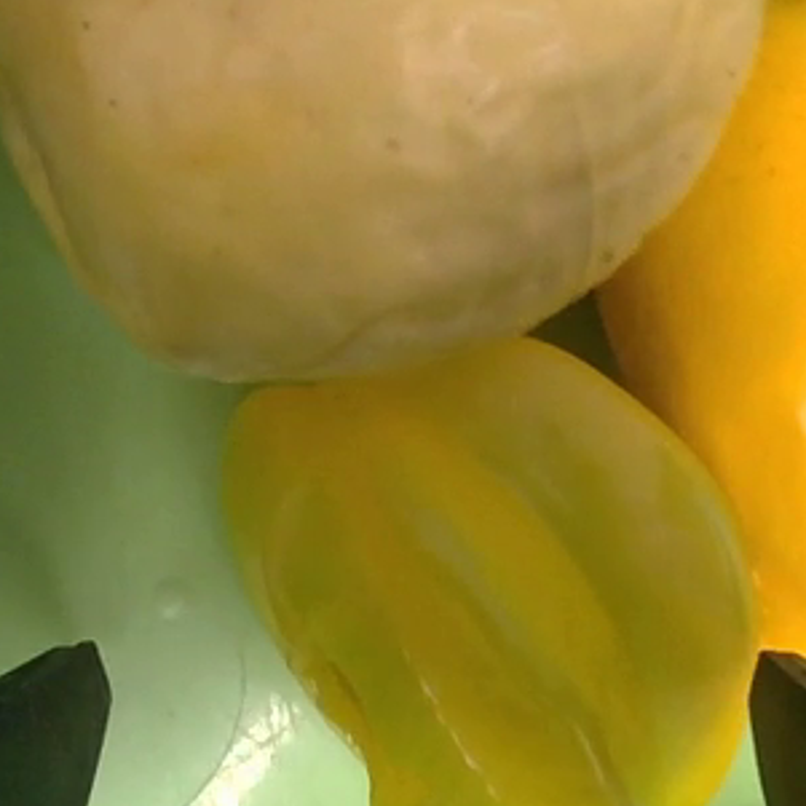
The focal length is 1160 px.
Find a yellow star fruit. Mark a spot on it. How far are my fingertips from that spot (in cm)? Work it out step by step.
Where the fingertips would meet: at (420, 666), depth ~ 14.9 cm
Yellow star fruit: at (488, 630), depth ~ 12.4 cm
Ahead = object depth - fingertip depth = 12.4 - 14.9 = -2.5 cm
Right of the fingertips ~ 0.8 cm
Down from the fingertips ~ -0.7 cm
Distance = sqrt(ahead**2 + right**2 + down**2) = sqrt((-2.5)**2 + 0.8**2 + (-0.7)**2) = 2.7 cm
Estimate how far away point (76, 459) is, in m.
0.15
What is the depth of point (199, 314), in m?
0.10
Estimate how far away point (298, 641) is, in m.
0.14
